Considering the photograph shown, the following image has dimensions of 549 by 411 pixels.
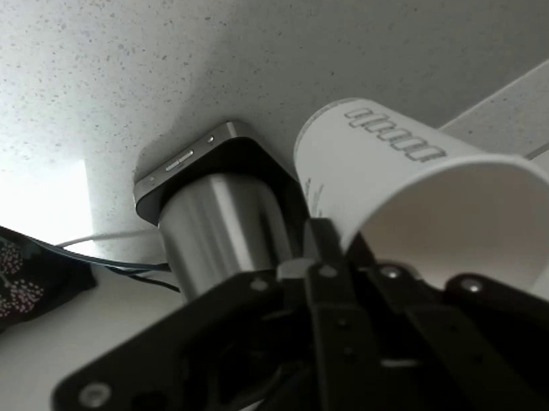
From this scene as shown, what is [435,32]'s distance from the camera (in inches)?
22.40

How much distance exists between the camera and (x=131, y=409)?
0.083m

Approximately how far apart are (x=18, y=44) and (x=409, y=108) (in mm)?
474

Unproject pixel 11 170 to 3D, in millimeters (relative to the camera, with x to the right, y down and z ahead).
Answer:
(-293, -39, 525)

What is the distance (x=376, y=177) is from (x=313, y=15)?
389 millimetres

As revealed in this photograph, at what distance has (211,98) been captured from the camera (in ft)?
1.773

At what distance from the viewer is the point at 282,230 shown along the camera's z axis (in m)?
0.584

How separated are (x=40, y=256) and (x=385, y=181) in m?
0.973

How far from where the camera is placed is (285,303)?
123 millimetres

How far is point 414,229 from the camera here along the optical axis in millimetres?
208

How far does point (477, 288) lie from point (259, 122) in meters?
0.492

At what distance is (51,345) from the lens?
0.992m

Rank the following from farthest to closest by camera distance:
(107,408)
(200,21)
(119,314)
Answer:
(119,314) → (200,21) → (107,408)

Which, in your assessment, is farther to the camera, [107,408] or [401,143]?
[401,143]

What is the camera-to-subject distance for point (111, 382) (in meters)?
0.086

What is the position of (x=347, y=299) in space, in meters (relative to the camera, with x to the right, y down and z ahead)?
(0.017, 0.022, 0.114)

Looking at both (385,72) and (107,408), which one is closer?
(107,408)

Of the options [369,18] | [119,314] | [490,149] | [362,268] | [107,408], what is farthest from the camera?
[119,314]

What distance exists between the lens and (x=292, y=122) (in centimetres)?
61.3

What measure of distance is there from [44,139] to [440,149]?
18.16 inches

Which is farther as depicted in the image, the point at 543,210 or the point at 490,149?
the point at 490,149

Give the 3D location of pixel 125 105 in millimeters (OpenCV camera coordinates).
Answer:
(-158, -106, 509)

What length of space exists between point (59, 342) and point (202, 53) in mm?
759
